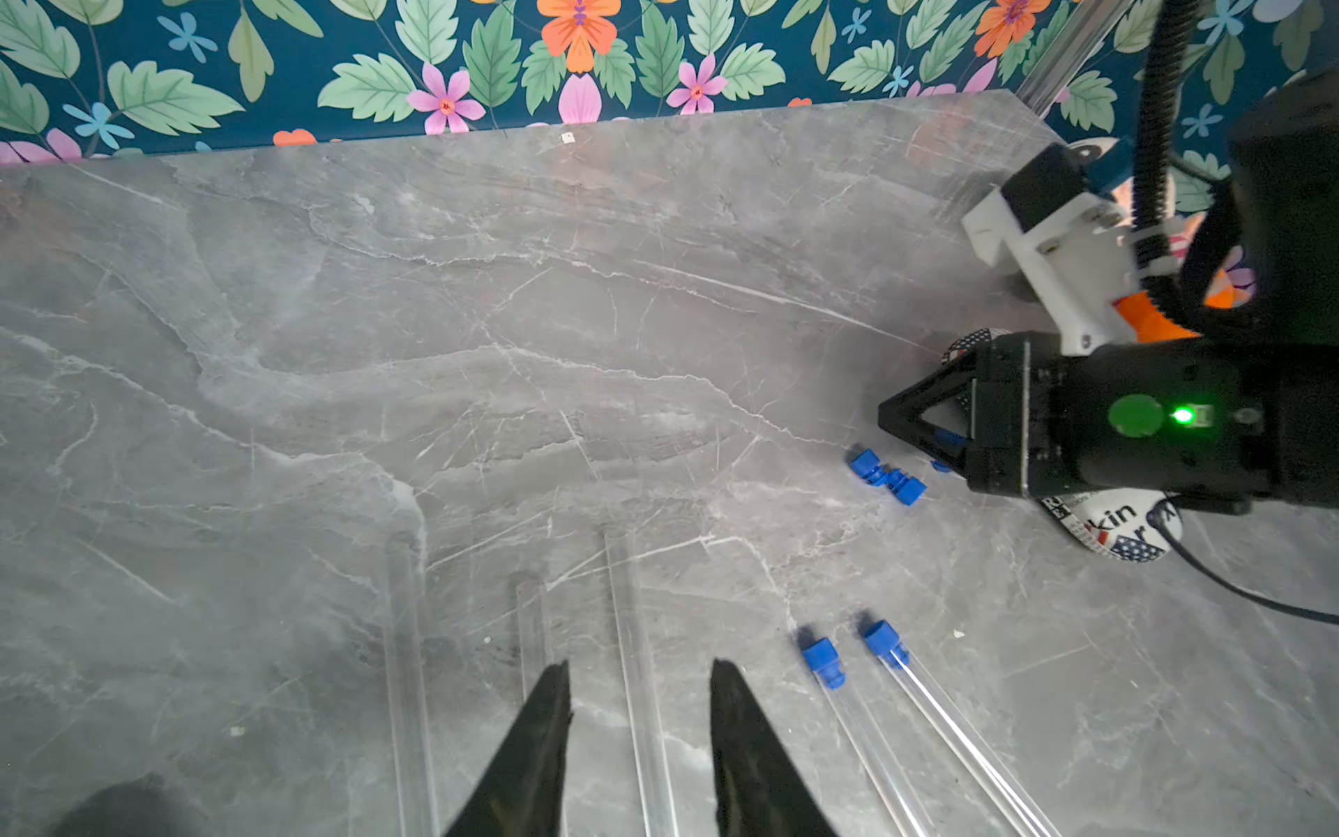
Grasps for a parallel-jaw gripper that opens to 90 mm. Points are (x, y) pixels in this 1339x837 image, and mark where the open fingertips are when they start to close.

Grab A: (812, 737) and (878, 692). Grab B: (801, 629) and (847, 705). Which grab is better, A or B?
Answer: B

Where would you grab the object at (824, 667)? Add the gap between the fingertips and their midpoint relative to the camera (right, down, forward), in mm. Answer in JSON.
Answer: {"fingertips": [[796, 688], [847, 646]], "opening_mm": 36, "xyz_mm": [90, 120, 243]}

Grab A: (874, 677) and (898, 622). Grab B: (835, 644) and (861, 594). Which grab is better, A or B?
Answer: A

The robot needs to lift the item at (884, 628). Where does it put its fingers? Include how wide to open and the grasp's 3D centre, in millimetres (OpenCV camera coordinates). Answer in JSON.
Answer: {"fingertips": [[874, 683], [900, 620]], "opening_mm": 37, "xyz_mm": [128, 116, 250]}

